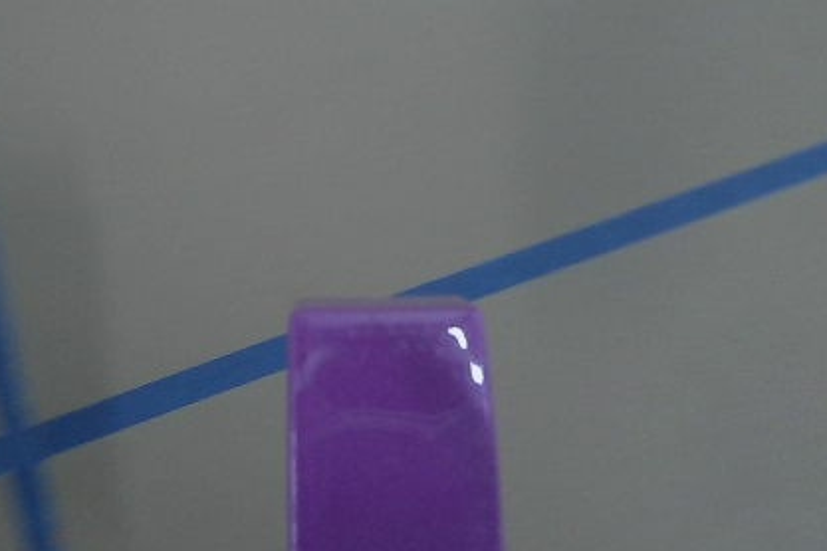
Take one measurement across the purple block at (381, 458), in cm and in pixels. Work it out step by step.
True size ≈ 3.2 cm
Edges: (290, 458), (496, 458)
Apparent size = 496 - 290 = 206 px
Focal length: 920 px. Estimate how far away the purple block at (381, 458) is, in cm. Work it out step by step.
Distance from the camera = focal length · true size / apparent size = 920 · 3.2 / 206 = 14.3 cm
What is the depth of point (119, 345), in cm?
27.5
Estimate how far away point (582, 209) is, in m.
0.29
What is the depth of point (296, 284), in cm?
28.1
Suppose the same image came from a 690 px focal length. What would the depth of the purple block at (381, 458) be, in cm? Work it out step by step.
Distance from the camera = focal length · true size / apparent size = 690 · 3.2 / 206 = 10.7 cm
